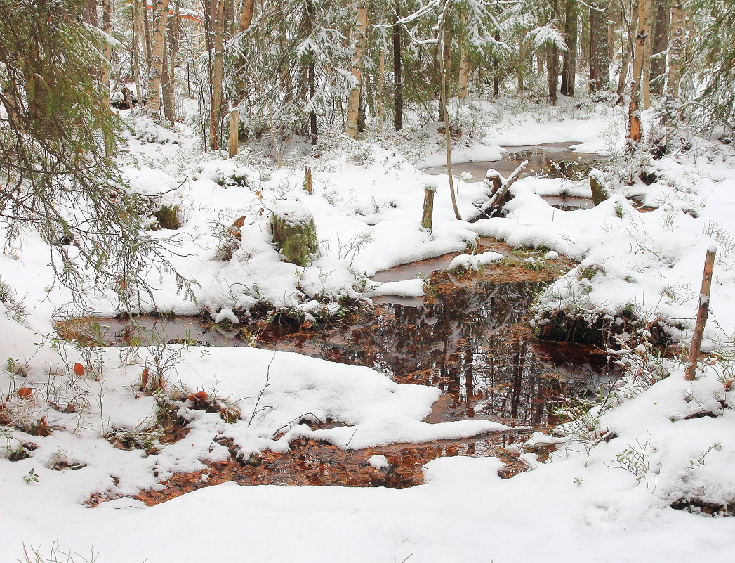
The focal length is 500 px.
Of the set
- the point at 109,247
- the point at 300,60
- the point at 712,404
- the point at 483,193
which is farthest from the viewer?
the point at 300,60

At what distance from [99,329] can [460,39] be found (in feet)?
60.9

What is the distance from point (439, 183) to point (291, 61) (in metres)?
6.32

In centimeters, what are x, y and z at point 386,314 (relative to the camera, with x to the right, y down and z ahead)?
(25, 44, 670)

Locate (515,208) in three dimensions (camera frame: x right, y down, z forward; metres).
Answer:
(3.16, -1.56, 10.72)

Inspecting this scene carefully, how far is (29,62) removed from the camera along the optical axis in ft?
10.6

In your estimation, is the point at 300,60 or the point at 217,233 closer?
the point at 217,233

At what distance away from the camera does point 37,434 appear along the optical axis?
11.0 ft

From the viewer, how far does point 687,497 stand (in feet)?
8.23

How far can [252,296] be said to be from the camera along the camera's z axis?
6.43m

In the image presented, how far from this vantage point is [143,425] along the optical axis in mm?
3744

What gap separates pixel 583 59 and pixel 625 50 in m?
4.57

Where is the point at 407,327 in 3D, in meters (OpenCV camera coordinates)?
(0.51, 0.58, 6.35)

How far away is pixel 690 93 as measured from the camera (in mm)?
14766

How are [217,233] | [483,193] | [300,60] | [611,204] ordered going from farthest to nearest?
1. [300,60]
2. [483,193]
3. [611,204]
4. [217,233]

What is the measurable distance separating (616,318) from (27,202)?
20.9 ft

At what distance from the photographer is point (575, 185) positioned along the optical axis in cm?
1237

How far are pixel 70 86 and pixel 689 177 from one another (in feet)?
38.4

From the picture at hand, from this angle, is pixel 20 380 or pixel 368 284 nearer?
pixel 20 380

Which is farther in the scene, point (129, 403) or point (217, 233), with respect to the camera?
point (217, 233)

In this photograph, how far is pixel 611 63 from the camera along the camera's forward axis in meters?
34.9

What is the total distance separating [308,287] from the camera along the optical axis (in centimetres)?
662

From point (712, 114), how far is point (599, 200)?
4.98 meters
